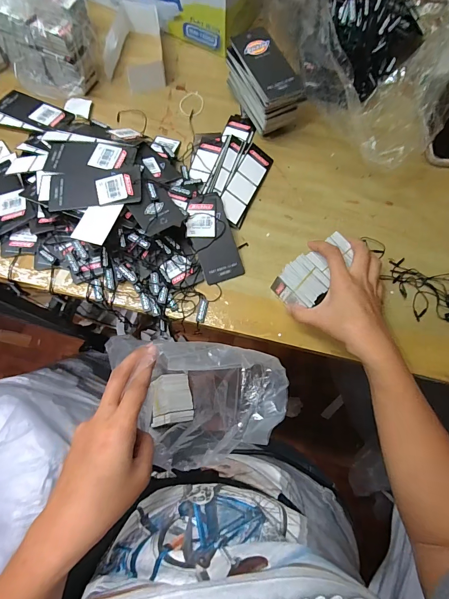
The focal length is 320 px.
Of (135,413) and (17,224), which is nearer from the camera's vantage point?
(135,413)

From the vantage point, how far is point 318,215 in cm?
43.4

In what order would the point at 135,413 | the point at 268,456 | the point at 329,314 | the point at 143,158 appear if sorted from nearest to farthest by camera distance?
the point at 135,413 → the point at 329,314 → the point at 268,456 → the point at 143,158

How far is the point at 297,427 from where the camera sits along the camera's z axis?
1.202 metres

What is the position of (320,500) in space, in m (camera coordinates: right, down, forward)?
(0.106, 0.222, 0.356)

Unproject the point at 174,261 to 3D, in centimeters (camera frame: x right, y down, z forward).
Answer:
(-6.3, -4.7, 39.9)

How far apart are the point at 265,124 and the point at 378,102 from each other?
0.156 m

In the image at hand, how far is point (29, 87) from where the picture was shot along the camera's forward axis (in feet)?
1.472

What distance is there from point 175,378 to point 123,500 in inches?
9.14

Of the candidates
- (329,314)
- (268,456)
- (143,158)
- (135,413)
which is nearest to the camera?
(135,413)

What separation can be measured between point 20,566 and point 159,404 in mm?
244

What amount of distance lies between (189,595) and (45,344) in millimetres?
1277

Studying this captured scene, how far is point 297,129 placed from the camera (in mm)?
476

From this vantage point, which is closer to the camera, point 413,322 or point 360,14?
point 413,322

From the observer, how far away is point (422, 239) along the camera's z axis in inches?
16.48

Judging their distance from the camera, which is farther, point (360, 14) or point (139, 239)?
point (360, 14)

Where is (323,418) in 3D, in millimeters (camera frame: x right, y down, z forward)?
(360, 432, 1170)

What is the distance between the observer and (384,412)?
0.312 m

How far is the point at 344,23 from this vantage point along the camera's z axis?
1.443 ft

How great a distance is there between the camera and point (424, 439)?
0.288 metres

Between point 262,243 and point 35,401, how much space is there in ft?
2.377

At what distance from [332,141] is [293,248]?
182 mm

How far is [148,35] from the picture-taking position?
1.681 ft
